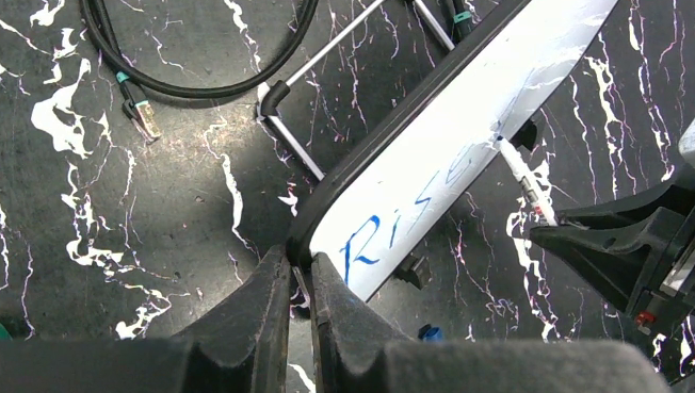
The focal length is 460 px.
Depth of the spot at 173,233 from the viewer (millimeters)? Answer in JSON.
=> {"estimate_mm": 281}
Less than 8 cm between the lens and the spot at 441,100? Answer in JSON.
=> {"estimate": false}
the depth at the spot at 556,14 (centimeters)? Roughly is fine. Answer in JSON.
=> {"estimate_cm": 19}
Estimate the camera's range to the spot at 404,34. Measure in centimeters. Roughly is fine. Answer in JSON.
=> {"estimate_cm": 35}
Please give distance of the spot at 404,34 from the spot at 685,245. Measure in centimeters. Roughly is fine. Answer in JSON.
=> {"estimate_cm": 22}
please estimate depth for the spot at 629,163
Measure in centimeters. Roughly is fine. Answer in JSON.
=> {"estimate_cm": 46}
